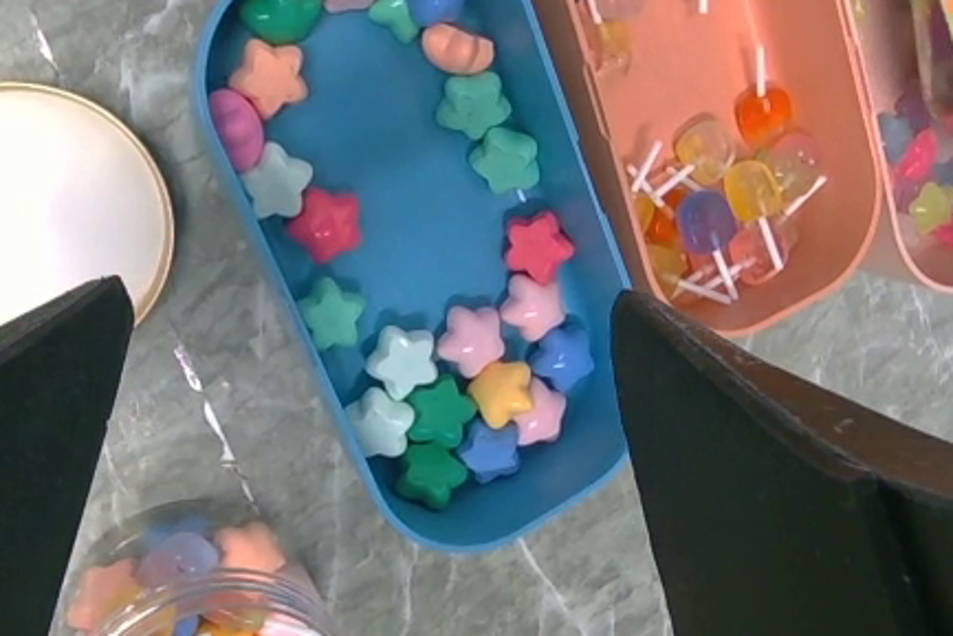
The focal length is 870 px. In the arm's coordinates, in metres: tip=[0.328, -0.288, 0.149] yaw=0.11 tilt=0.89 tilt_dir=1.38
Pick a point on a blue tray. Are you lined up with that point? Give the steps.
Blue tray: at (366, 130)
Spot straight below the gripper: (263, 253)
Error right in the image ≈ 0.040 m
Error up in the image ≈ 0.035 m
Image right, in the arm's axes = (cos(yaw), sin(yaw)) = (cos(0.11), sin(0.11)) = (0.994, 0.110)
Image up, in the arm's axes = (-sin(yaw), cos(yaw)) = (-0.110, 0.994)
Move = error right × image right + error up × image up = 0.040 × (0.994, 0.110) + 0.035 × (-0.110, 0.994) = (0.036, 0.039) m
Goal = tip + move = (0.328, -0.288) + (0.036, 0.039) = (0.364, -0.249) m
Distance to move = √(0.036² + 0.039²) = 0.053 m
Lined up (within 0.02 m)? 0.053 ≥ 0.02, so no
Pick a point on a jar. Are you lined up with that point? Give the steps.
Jar: at (194, 626)
Spot straight below the gripper: (263, 253)
Error right in the image ≈ -0.017 m
Error up in the image ≈ -0.109 m
Image right, in the arm's axes = (cos(yaw), sin(yaw)) = (cos(0.11), sin(0.11)) = (0.994, 0.110)
Image up, in the arm's axes = (-sin(yaw), cos(yaw)) = (-0.110, 0.994)
Move = error right × image right + error up × image up = -0.017 × (0.994, 0.110) + (-0.109) × (-0.110, 0.994) = (-0.005, -0.110) m
Goal = tip + move = (0.328, -0.288) + (-0.005, -0.110) = (0.323, -0.398) m
Distance to move = √((-0.005)² + (-0.110)²) = 0.110 m
Lined up (within 0.02 m)? 0.110 ≥ 0.02, so no
